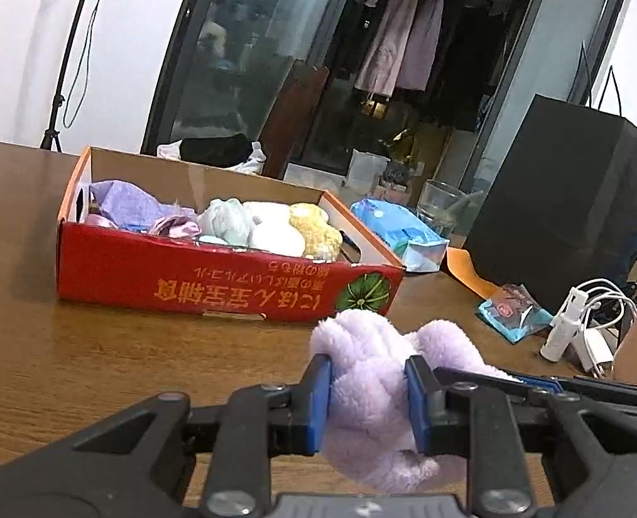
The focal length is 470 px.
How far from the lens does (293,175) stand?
11.421 ft

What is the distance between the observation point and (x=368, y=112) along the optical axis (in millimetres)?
3658

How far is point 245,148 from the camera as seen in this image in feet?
5.804

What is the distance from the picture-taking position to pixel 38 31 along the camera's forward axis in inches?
58.49

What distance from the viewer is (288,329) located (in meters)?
0.427

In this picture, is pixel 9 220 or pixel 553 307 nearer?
pixel 9 220

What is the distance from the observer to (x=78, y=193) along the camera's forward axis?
16.21 inches

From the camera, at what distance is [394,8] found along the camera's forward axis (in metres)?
2.963

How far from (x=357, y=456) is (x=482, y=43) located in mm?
3698

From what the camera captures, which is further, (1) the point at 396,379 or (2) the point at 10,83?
(2) the point at 10,83

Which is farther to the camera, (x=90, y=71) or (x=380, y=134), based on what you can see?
(x=380, y=134)

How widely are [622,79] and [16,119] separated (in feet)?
10.740

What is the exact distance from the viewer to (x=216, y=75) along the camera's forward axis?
6.451 feet

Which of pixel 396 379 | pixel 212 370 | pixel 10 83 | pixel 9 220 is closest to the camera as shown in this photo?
pixel 396 379

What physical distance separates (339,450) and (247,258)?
10.24 inches

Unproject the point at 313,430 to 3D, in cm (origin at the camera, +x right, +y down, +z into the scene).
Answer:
(-0.2, 3.8, 9.8)

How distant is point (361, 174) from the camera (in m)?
3.958

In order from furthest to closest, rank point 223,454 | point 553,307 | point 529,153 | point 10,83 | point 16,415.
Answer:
point 10,83
point 529,153
point 553,307
point 16,415
point 223,454

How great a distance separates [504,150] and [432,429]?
105.70 inches

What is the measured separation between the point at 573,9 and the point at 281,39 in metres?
1.713

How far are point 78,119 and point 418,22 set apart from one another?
239.8cm

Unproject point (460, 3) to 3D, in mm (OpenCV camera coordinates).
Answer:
(1009, -1895, 2989)

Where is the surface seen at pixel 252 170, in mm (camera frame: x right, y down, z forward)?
(-251, -331, 1744)
